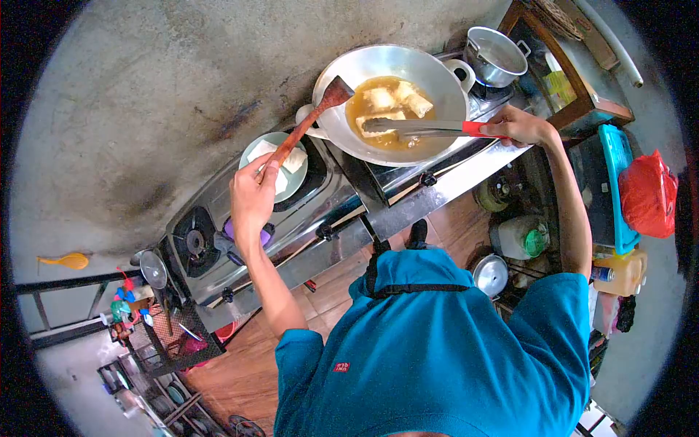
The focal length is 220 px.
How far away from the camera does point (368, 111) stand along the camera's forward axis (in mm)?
552

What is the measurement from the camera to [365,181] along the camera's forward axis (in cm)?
66.5

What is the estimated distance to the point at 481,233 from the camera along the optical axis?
134.9 centimetres

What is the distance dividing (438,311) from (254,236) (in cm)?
30.4

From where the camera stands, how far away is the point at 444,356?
0.20 metres

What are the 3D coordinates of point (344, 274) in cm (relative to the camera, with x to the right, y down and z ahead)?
(-4.3, 34.5, 144.3)

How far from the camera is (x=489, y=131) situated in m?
0.29

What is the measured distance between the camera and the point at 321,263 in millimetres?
703

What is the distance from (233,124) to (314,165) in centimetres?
27.6

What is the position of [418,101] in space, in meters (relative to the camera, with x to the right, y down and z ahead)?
(0.184, -0.332, 0.529)

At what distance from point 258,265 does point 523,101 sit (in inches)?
38.79

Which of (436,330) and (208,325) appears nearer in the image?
(436,330)

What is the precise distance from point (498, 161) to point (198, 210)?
1095mm

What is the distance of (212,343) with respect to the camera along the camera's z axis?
74.8 centimetres

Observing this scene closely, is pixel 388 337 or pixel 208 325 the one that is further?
pixel 208 325

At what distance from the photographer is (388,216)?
0.71 meters

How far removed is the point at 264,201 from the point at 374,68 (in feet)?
1.56

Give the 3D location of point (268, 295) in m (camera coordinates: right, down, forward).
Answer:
(-0.134, 0.118, 0.328)

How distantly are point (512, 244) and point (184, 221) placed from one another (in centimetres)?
167.2

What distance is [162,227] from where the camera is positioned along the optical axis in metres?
0.68
